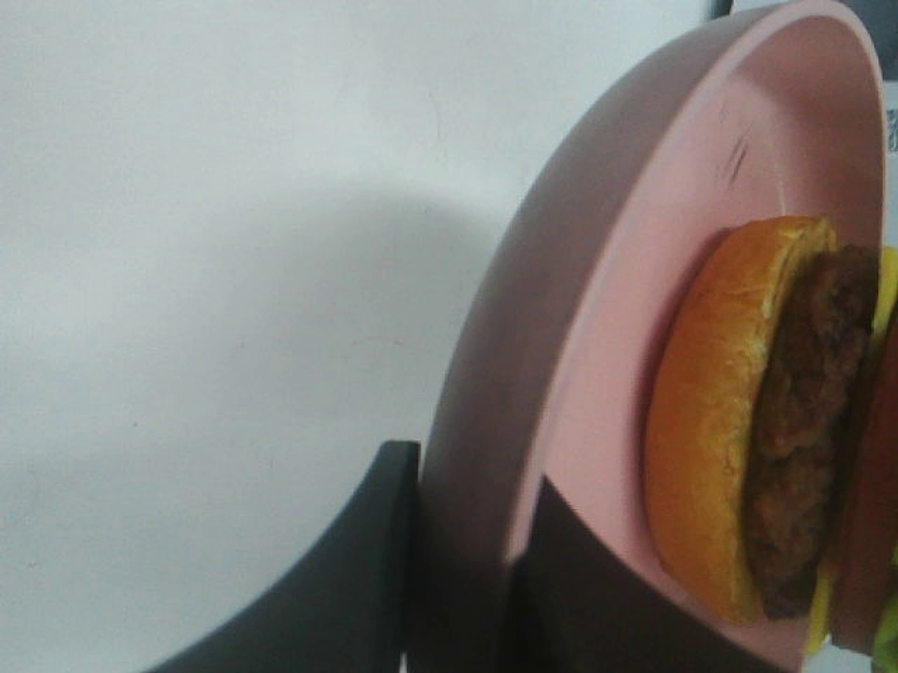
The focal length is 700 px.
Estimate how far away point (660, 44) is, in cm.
40.1
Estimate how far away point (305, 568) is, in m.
0.078
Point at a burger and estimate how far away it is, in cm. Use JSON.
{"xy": [772, 456], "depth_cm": 14.0}
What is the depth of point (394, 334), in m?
0.303
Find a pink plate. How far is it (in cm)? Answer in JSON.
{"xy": [747, 119], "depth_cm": 15.6}
